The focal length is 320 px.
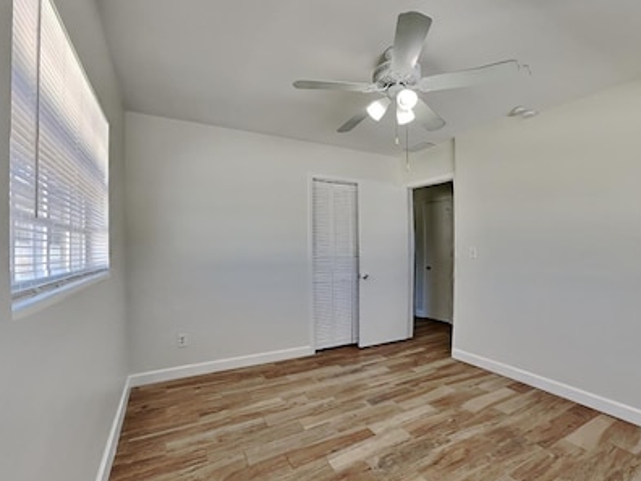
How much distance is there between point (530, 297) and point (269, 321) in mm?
2409

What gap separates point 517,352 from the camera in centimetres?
282

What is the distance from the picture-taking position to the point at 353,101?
8.31ft

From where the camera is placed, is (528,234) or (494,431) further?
(528,234)

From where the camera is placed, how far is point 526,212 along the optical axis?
2.78 m

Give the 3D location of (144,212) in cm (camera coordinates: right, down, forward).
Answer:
(-150, -22, 281)

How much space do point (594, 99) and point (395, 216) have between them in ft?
6.72

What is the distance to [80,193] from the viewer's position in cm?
141

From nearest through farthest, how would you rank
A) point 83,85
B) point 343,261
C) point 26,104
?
point 26,104 < point 83,85 < point 343,261

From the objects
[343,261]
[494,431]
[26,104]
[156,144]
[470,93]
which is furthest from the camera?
[343,261]

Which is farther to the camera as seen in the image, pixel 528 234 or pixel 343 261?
pixel 343 261

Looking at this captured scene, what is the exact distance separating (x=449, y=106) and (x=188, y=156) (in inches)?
89.5

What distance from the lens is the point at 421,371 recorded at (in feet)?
9.86

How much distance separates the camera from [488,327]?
10.1 feet

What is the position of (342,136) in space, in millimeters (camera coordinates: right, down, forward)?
(233, -1047, 3371)

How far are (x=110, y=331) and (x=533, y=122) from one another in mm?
3497

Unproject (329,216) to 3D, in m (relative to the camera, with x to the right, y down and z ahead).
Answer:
(0.11, -0.26, 3.68)

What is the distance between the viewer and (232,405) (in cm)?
239

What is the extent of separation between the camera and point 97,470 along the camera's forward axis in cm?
146

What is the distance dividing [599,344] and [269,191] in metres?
3.02

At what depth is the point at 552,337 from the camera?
2594 mm

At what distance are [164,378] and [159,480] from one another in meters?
1.29
